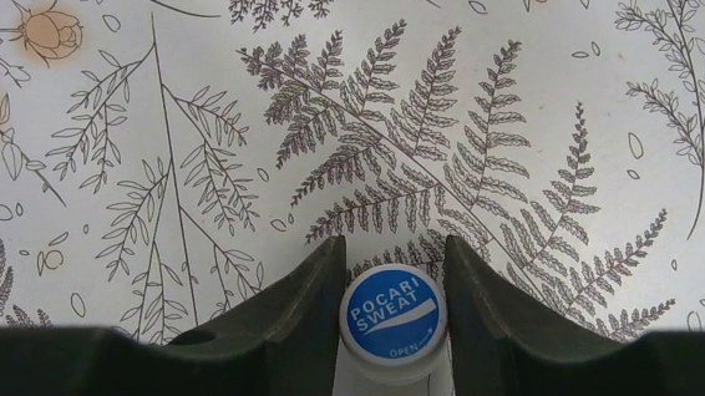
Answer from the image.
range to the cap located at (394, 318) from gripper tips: 2.8 cm
